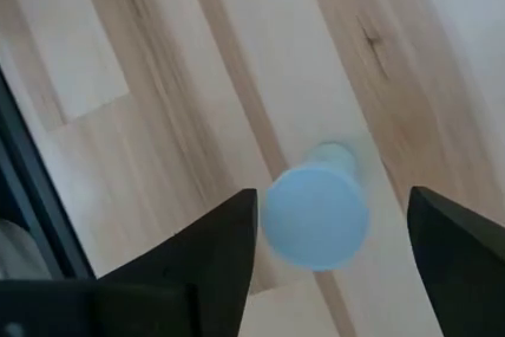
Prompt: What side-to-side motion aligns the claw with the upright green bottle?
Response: left: 0.5 centimeters

